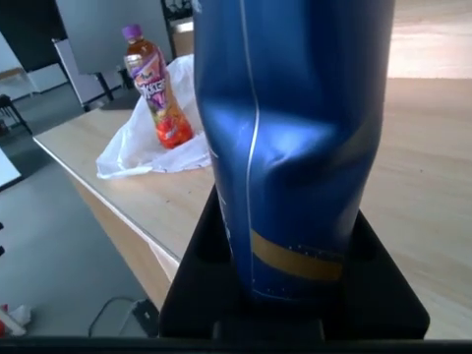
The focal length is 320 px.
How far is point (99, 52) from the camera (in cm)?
102.5
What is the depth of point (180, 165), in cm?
50.8
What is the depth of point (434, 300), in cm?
24.2
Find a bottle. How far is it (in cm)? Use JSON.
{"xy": [145, 59], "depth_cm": 53.4}
